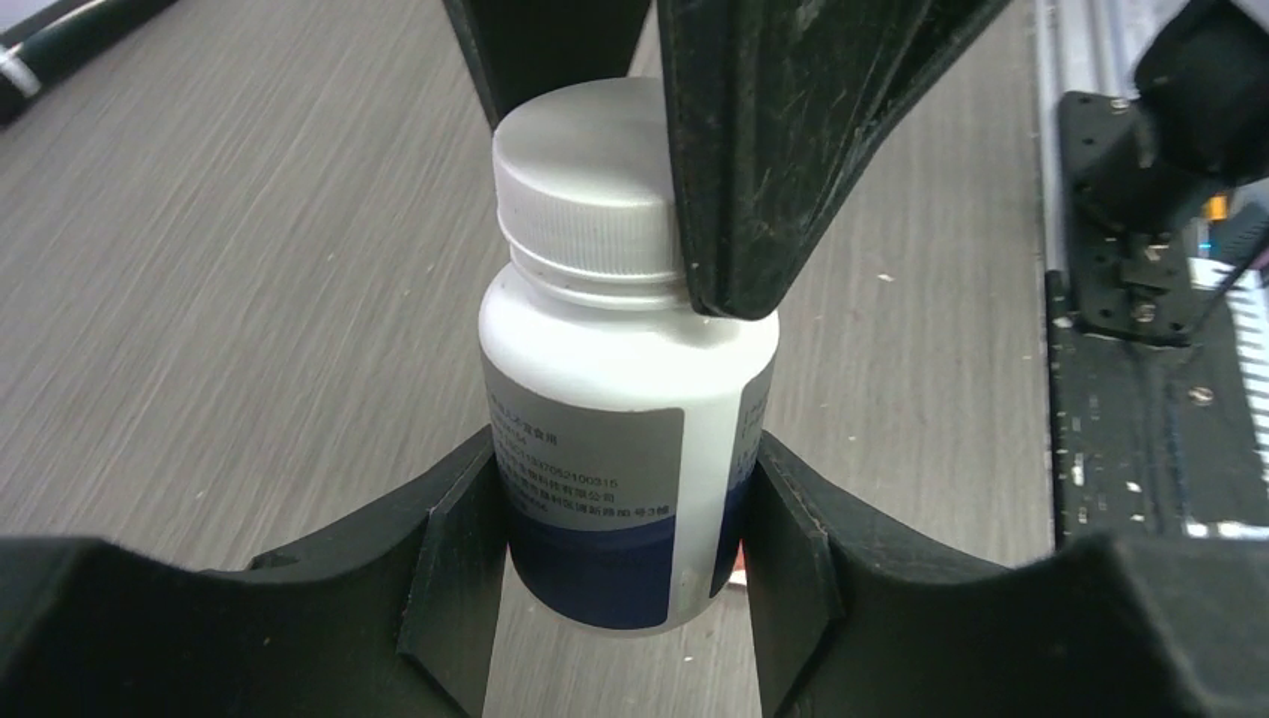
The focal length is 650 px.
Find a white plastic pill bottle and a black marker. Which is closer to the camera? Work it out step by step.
White plastic pill bottle: pixel (627, 382), depth ≈ 9.1 cm
Black marker: pixel (68, 33), depth ≈ 45.3 cm
Comparison: 9.1 < 45.3
Closer to the camera: white plastic pill bottle
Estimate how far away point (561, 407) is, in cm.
9.4
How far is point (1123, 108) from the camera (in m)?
0.45
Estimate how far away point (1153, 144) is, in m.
0.36
